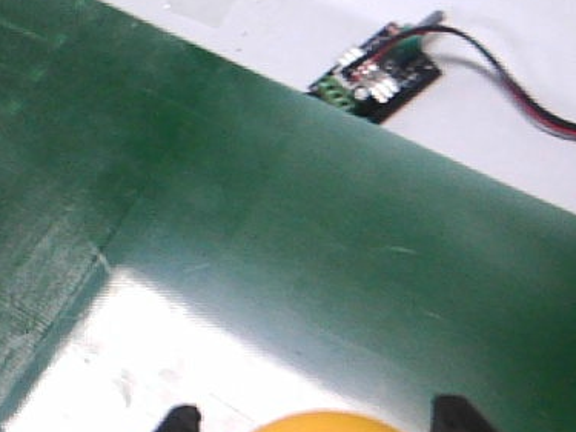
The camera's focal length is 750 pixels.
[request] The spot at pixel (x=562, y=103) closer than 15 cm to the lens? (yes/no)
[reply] no
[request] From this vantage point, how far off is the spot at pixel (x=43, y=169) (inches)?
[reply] roughly 10.7 in
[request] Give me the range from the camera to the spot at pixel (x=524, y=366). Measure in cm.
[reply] roughly 22.0 cm
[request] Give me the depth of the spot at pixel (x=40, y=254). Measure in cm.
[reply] roughly 26.0 cm
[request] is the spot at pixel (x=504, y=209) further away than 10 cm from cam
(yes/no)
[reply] yes
